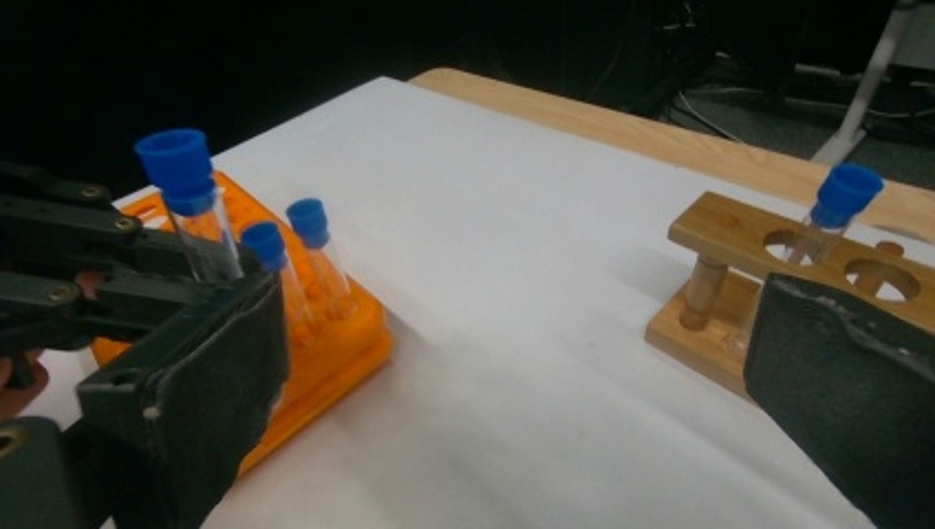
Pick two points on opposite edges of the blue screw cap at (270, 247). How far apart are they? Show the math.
Physical size ~ 2.1 cm
Opposite edges: (253, 226), (285, 265)
Size in pixels = sqrt((285 - 253)**2 + (265 - 226)**2) = 50 px
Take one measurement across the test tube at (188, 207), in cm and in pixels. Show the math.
Physical size ~ 4.5 cm
Opposite edges: (166, 130), (209, 281)
Size in pixels = sqrt((209 - 166)**2 + (281 - 130)**2) = 157 px
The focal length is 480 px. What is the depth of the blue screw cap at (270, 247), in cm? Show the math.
Depth = focal length * physical size / size in pixels = 480 * 2.1 / 50 = 20.2 cm
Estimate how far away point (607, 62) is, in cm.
147.8
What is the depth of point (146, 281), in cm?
14.2
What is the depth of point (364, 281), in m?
0.340
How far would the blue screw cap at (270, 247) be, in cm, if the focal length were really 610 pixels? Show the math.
Depth = focal length * physical size / size in pixels = 610 * 2.1 / 50 = 25.6 cm
